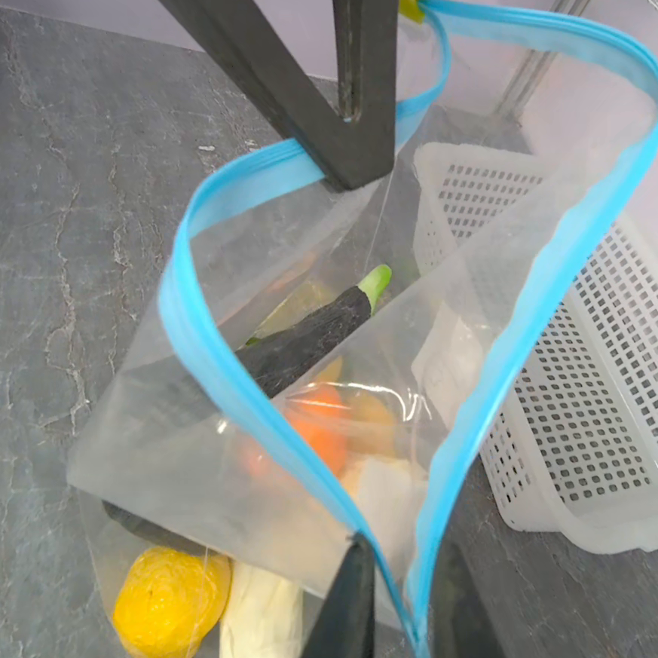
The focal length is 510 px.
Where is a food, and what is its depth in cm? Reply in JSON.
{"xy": [175, 589], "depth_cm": 25.7}
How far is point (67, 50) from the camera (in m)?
0.524
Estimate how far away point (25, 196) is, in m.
0.408
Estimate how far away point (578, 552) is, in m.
0.409
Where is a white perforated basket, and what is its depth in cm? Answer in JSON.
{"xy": [631, 451], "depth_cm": 48.8}
